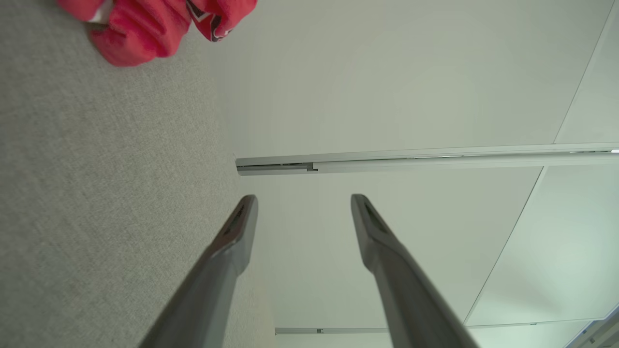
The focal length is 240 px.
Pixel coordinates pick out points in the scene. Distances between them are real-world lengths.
pixel <523, 182>–pixel <528, 268> distance: 51.1 centimeters
true distance pixel <420, 212> to pixel <161, 44>: 92.8 centimeters
true distance pixel <207, 154> to pixel <409, 100>: 60.8 centimeters
pixel <528, 268> compared to pixel <409, 100>, nearer: pixel <409, 100>
viewer distance to pixel <420, 212>: 89.4 centimeters
pixel <207, 154> compared to pixel <523, 182>, nearer: pixel <207, 154>
measured depth of pixel <385, 163>: 78.6 centimeters
